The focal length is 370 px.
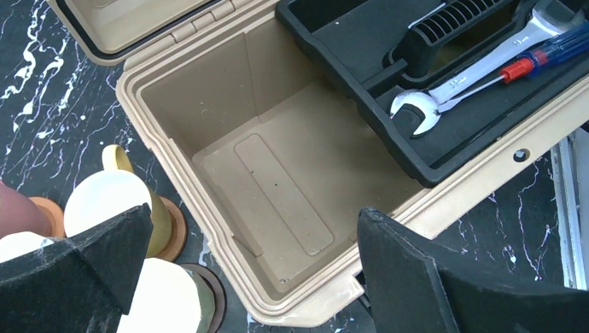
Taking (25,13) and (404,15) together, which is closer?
(404,15)

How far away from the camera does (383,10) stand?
38.2 centimetres

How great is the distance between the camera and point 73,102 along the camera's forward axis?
18.90 inches

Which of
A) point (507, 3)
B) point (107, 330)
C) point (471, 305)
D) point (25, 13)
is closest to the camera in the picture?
point (471, 305)

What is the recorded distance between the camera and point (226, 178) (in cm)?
44.5

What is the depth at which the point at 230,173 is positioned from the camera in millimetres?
447

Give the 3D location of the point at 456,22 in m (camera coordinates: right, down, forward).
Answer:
(0.134, -0.120, 0.317)

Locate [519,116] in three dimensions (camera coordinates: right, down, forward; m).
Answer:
(0.170, -0.038, 0.291)

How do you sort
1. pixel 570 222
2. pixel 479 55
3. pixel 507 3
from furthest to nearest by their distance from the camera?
pixel 570 222, pixel 479 55, pixel 507 3

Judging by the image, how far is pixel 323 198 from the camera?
44.1 centimetres

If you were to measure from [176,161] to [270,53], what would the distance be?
0.524ft

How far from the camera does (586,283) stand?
43.7cm

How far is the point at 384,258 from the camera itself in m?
0.116

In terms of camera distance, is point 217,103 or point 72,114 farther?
point 72,114

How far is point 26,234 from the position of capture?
0.305 meters

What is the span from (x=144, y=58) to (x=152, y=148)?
8.2 centimetres

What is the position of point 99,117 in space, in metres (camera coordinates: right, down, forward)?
(-0.259, -0.065, 0.474)

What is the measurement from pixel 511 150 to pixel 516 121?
0.083 ft

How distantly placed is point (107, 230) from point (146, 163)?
370mm

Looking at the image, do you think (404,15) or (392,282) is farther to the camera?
(404,15)

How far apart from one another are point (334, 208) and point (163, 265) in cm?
21.0

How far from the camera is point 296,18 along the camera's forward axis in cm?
34.1

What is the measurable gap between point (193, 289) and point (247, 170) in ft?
0.609
